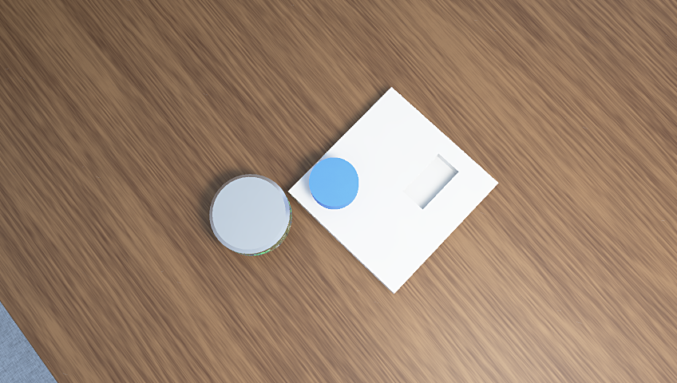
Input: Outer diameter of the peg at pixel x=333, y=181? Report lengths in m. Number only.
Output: 0.053
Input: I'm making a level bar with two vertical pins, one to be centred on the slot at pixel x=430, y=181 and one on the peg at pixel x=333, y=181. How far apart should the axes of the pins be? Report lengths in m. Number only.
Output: 0.104
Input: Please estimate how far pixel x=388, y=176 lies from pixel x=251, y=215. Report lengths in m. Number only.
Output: 0.152
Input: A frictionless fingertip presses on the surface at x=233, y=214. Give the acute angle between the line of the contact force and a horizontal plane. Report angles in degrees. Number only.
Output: 90
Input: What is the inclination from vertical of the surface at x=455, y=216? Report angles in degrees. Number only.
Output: 90
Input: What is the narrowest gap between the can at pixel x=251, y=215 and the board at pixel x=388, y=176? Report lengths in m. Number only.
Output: 0.004
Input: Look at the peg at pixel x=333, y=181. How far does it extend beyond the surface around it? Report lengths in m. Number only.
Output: 0.021
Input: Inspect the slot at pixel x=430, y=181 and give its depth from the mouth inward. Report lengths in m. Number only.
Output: 0.013
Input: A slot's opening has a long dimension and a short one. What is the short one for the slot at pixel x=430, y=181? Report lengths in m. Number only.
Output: 0.030
